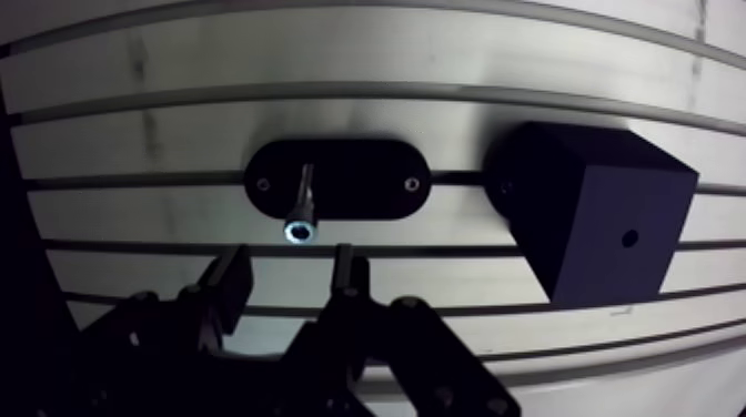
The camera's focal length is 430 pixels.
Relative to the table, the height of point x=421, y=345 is 14 cm.
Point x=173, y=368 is 16 cm above the table.
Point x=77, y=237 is 0 cm above the table.
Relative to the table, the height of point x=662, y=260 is 7 cm.
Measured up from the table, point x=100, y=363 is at 16 cm.
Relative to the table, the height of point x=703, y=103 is 0 cm.
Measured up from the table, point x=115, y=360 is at 16 cm.
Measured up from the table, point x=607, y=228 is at 7 cm.
